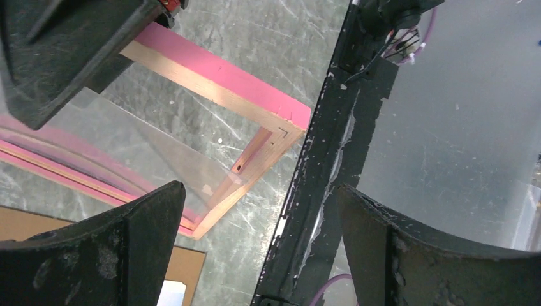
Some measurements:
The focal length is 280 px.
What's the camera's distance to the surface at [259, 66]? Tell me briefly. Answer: It's about 45.4 cm away.
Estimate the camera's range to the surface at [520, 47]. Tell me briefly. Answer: Looks like 56.3 cm.
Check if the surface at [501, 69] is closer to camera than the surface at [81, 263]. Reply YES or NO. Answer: NO
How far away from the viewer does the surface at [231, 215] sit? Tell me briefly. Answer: Estimated at 45.0 cm.
